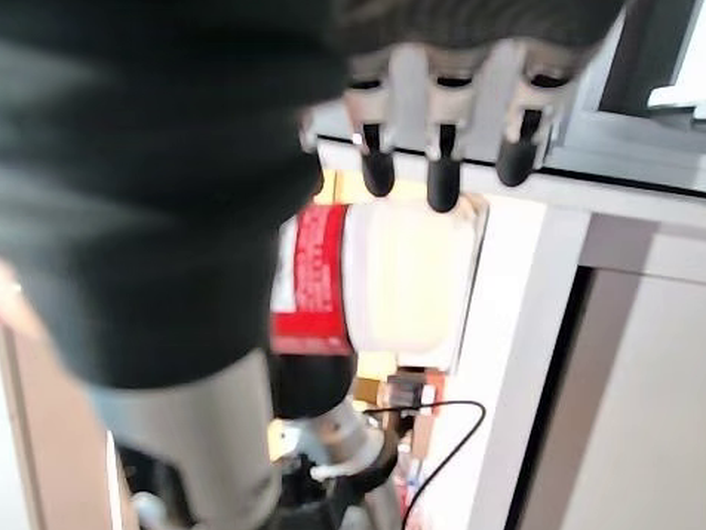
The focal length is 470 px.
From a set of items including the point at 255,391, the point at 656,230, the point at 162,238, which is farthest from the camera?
the point at 656,230

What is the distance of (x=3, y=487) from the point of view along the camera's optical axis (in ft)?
2.828

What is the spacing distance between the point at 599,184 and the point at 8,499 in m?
1.098

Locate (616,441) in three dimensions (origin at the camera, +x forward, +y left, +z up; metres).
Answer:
(0.459, -0.274, -0.183)

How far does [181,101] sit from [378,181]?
14.0 cm

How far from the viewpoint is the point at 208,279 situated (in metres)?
0.063

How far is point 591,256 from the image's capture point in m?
0.416

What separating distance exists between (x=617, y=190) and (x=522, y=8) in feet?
1.264

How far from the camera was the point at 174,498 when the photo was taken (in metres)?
0.087

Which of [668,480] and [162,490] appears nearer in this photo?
[162,490]

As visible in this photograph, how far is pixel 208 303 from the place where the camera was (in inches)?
2.58

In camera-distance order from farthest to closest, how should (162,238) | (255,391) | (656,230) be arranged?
(656,230) → (255,391) → (162,238)

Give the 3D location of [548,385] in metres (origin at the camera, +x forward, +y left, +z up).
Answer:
(0.453, -0.197, -0.121)

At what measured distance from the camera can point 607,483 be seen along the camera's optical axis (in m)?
0.469

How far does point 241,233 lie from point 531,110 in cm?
11.3

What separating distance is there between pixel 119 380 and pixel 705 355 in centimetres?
53.0

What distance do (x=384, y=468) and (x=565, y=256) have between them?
0.813 feet

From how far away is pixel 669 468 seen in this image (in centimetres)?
45.9

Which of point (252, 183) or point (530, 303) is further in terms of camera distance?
point (530, 303)

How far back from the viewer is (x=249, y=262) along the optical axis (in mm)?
65

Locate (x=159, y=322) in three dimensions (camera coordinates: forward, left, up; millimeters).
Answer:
(65, 26, -8)

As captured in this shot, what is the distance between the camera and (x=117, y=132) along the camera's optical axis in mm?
50

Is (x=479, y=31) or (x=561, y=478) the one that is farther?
(x=561, y=478)
